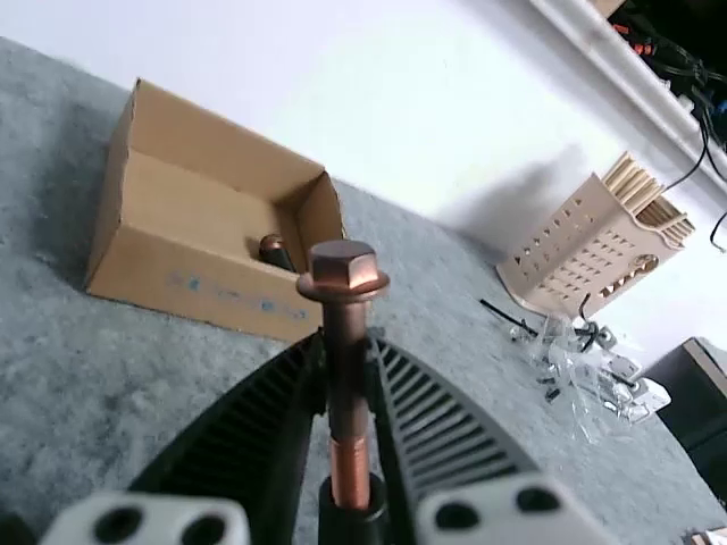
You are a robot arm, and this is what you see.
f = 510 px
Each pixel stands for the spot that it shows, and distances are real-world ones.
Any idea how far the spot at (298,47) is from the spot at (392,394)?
Approximately 15.5 in
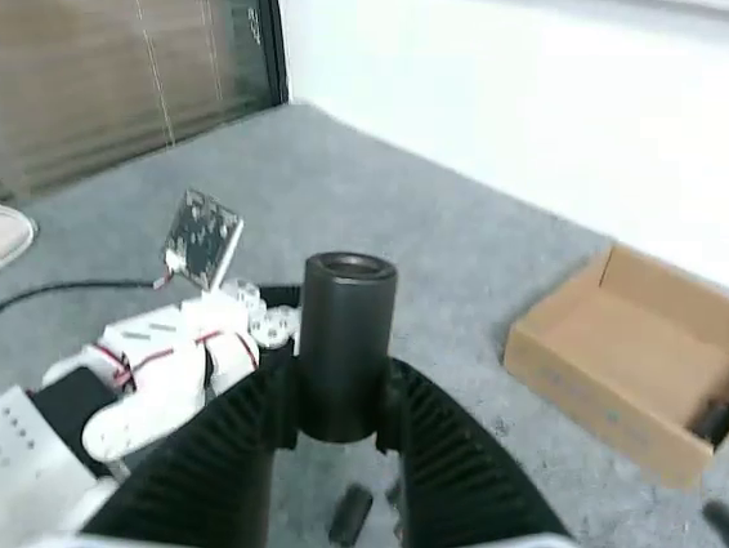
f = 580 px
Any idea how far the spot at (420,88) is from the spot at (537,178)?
Approximately 6.8 in
